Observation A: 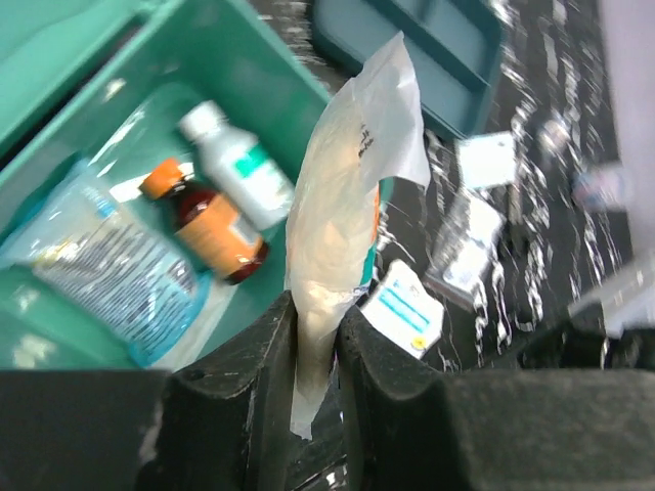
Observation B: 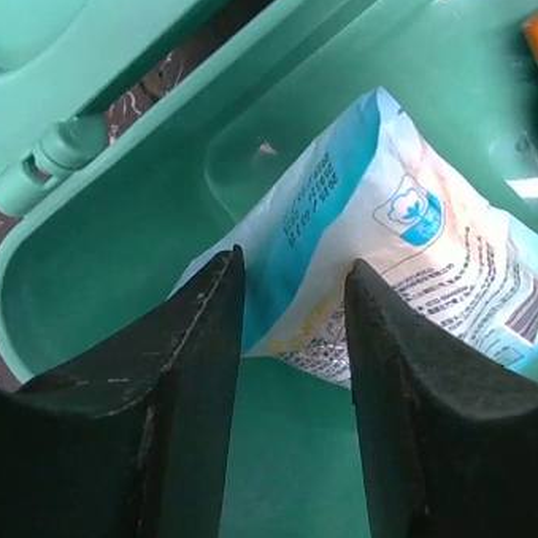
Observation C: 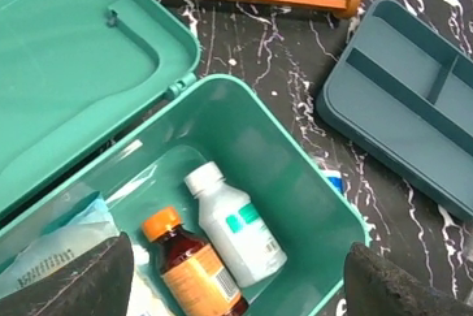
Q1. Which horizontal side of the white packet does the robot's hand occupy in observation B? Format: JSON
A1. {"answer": "left"}

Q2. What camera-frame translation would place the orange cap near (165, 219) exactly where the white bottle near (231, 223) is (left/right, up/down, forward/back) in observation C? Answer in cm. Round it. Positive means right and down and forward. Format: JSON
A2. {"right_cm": 5, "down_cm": 0, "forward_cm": 1}

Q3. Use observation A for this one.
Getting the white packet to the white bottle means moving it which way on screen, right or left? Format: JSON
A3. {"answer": "left"}

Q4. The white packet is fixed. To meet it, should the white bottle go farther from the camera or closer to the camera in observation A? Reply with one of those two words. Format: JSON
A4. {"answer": "closer"}

